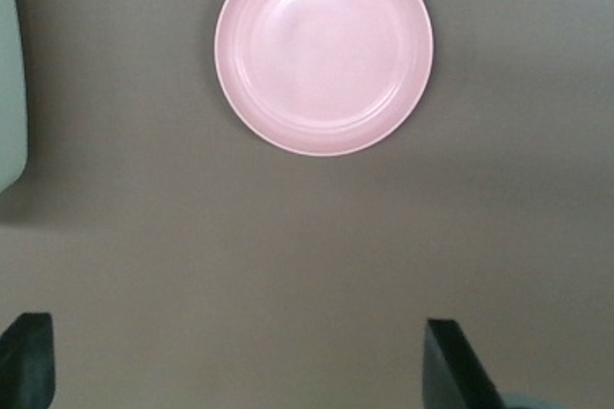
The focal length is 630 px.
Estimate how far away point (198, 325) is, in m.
0.673
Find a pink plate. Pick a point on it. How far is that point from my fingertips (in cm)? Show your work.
Where the fingertips would meet: pixel (240, 353), depth ≈ 16.4 cm
Pink plate: pixel (324, 47), depth ≈ 59.4 cm
Forward = object depth − fingertip depth = 59.4 − 16.4 = 43.0 cm
Right of the fingertips ≈ 5.2 cm
Down from the fingertips ≈ -12.6 cm
Straight-line distance = √(forward² + right² + down²) = √(43.0² + 5.2² + (-12.6)²) = 45.1 cm
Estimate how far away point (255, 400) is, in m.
0.691
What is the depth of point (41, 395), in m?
0.145
